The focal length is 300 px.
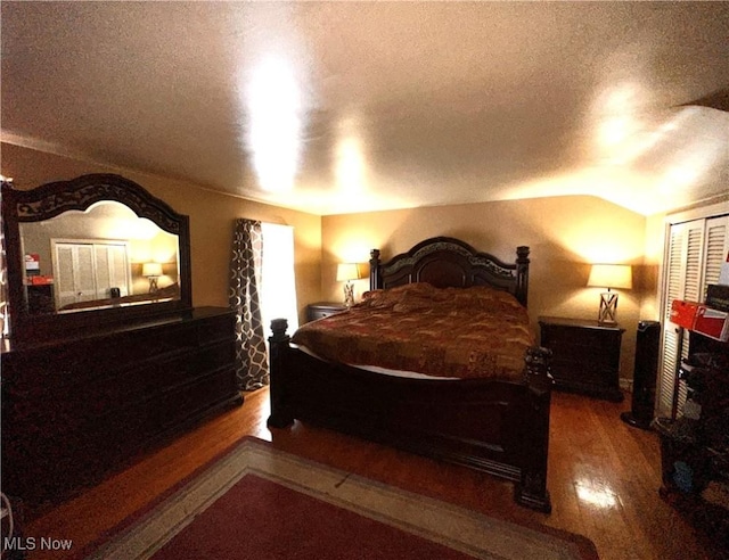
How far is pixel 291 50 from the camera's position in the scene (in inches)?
41.1

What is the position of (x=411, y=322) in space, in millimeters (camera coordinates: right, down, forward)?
(451, 407, 2822)

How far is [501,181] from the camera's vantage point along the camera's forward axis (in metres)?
2.88

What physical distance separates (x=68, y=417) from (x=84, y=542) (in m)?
0.69

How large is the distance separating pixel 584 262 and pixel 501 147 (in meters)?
2.24

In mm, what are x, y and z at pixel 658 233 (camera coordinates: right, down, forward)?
(2816, -441, 2830)

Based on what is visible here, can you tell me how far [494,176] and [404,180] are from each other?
82 cm

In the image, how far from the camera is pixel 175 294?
2.82 meters

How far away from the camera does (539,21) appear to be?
0.92 metres

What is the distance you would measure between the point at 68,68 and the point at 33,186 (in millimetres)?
1376

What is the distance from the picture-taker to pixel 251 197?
3582mm

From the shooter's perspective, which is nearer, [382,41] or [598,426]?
[382,41]

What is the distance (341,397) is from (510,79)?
2248 mm

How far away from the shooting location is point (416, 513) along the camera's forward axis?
5.52 ft

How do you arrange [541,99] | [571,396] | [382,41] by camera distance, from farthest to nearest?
[571,396] → [541,99] → [382,41]

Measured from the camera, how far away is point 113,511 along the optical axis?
1715 millimetres

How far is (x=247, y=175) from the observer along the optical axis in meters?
2.68

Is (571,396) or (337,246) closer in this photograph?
(571,396)

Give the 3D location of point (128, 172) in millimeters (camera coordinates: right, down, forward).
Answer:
(-1997, -909, 2500)

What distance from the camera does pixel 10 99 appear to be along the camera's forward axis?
4.54 feet

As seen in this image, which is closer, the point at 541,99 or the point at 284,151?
the point at 541,99

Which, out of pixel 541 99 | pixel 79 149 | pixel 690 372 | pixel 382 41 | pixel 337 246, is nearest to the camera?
pixel 382 41

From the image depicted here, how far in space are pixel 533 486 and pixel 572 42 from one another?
85.0 inches
